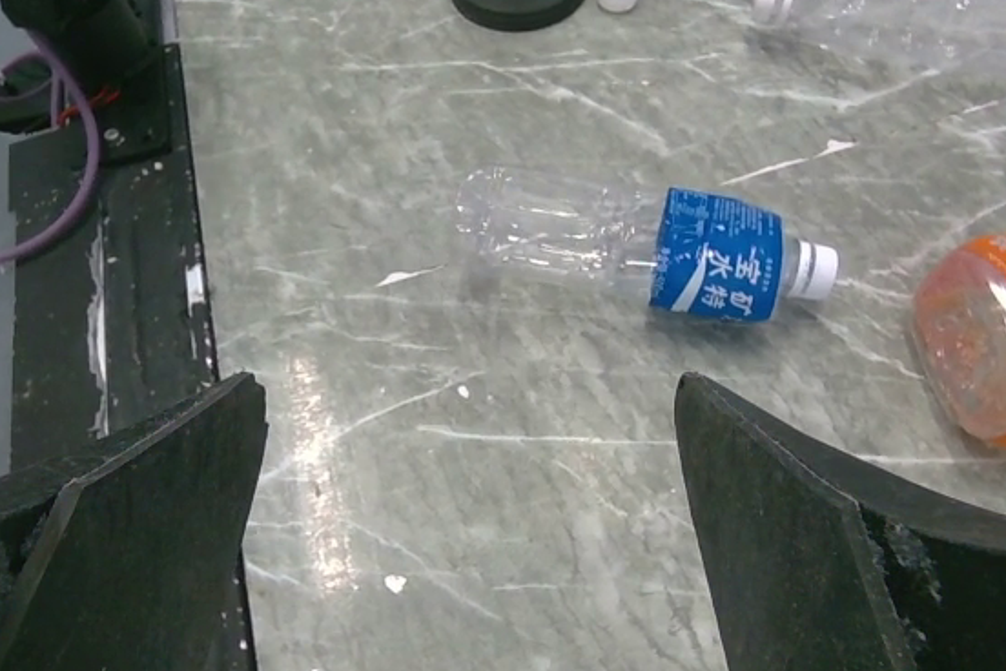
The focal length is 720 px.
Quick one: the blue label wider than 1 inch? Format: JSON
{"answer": true}
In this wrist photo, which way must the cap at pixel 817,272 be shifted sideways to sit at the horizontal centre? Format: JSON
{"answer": "left"}
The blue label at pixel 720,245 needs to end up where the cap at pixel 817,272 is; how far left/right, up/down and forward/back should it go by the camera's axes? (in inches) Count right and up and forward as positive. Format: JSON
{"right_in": 2.1, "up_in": -0.6, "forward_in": 0.2}
